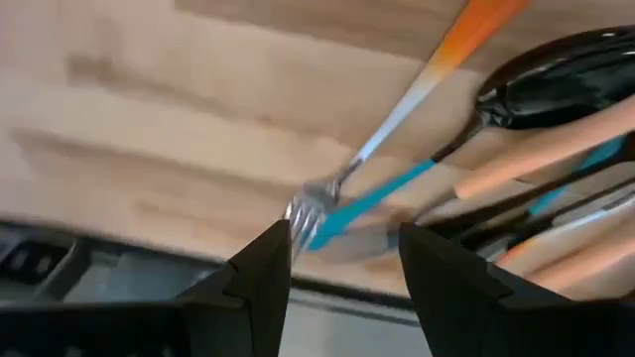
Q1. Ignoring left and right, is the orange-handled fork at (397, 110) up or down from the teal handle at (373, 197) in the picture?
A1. Up

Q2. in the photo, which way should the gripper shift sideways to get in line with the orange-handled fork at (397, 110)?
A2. Right

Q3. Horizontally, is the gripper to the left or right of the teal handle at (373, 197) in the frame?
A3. Left

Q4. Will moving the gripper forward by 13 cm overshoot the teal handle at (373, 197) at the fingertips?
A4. Yes

